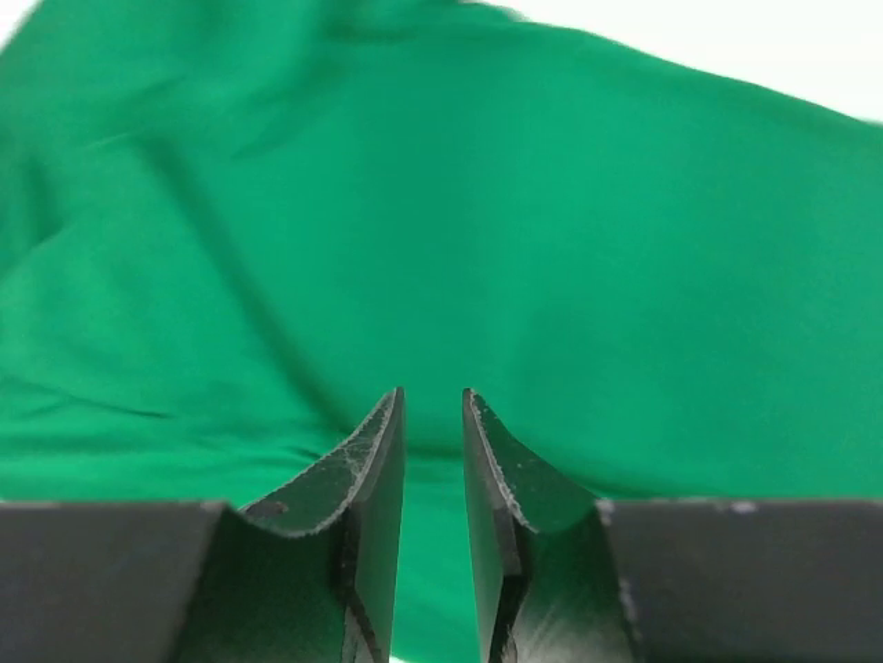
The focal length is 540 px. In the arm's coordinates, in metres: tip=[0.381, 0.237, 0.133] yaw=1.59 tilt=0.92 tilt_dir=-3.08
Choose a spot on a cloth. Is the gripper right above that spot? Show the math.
Cloth: at (283, 210)
Going straight down, the gripper lands at: (445, 387)
Gap right in the picture ≈ -0.078 m
Gap up in the picture ≈ 0.088 m
Picture right, in the arm's axes = (cos(yaw), sin(yaw)) = (cos(1.59), sin(1.59)) = (-0.019, 1.000)
Picture up, in the arm's axes = (-sin(yaw), cos(yaw)) = (-1.000, -0.019)
Move = gap right × picture right + gap up × picture up = -0.078 × (-0.019, 1.000) + 0.088 × (-1.000, -0.019) = (-0.087, -0.080) m
New position = tip + move = (0.381, 0.237) + (-0.087, -0.080) = (0.294, 0.157) m
Distance to move = √((-0.087)² + (-0.080)²) = 0.118 m
Lined up (within 0.02 m)? 0.118 ≥ 0.02, so no
